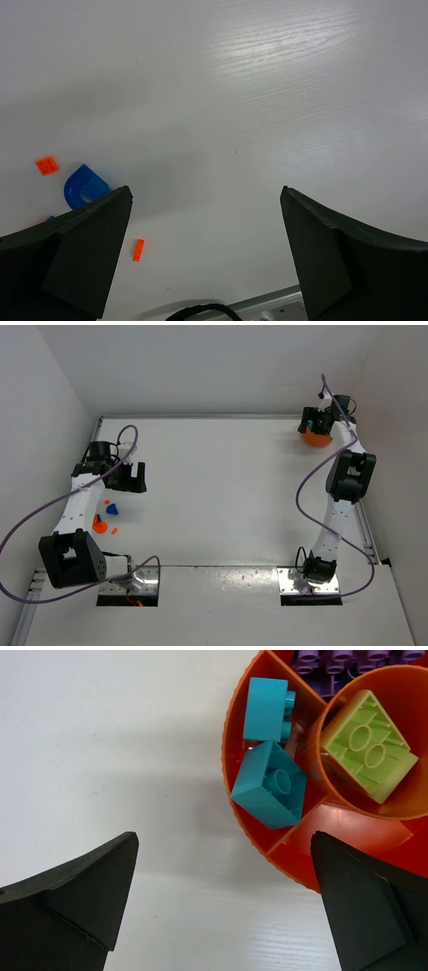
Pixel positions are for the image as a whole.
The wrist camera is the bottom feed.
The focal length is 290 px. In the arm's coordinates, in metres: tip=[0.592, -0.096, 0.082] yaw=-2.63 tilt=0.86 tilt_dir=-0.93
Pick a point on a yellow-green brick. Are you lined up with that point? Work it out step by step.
Yellow-green brick: pixel (368, 747)
Going straight down, the gripper lands at: (240, 822)
Error right in the image ≈ 0.071 m
Error up in the image ≈ 0.044 m
Image right, in the arm's axes = (cos(yaw), sin(yaw)) = (cos(-2.63), sin(-2.63)) = (-0.872, -0.490)
Image up, in the arm's axes = (-sin(yaw), cos(yaw)) = (0.490, -0.872)
Move = error right × image right + error up × image up = 0.071 × (-0.872, -0.490) + 0.044 × (0.490, -0.872) = (-0.040, -0.073) m
Goal = tip + move = (0.592, -0.096) + (-0.040, -0.073) = (0.552, -0.169) m
Length of the move = √((-0.040)² + (-0.073)²) = 0.083 m
Lined up (within 0.02 m)? 0.083 ≥ 0.02, so no
